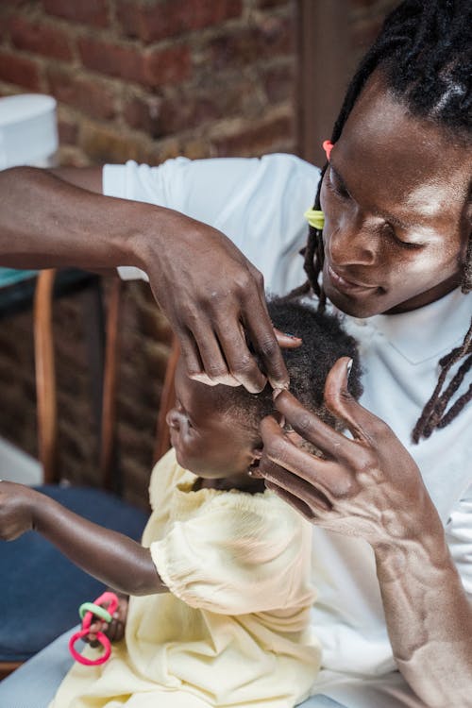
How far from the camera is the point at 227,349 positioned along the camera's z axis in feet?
2.81

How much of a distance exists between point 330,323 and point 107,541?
35 centimetres

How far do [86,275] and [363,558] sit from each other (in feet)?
2.91

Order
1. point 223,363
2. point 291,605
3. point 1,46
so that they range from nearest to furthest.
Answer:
1. point 223,363
2. point 291,605
3. point 1,46

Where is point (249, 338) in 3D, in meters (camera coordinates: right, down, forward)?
(0.01, -0.01, 0.87)

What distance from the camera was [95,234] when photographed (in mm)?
1045

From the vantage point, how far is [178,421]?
1.02 metres

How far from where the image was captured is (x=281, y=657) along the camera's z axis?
1.06m

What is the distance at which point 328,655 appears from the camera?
1.12 meters

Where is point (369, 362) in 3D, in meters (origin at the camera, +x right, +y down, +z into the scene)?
(0.16, 0.01, 1.09)

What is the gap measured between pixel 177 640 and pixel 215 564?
164 mm

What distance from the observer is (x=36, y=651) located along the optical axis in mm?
1326

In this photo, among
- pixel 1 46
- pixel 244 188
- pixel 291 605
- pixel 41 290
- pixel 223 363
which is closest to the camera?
pixel 223 363

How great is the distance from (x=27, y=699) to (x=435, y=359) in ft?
2.08

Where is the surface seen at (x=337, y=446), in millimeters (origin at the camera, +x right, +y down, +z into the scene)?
(86, 79, 774)

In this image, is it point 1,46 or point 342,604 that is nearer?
point 342,604

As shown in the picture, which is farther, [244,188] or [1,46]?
[1,46]

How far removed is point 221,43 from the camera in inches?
67.7

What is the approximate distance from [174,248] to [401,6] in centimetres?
37

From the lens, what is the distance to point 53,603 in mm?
1359

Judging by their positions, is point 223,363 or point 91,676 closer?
point 223,363

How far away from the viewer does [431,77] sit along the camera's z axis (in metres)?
0.87

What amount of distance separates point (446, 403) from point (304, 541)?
22 cm
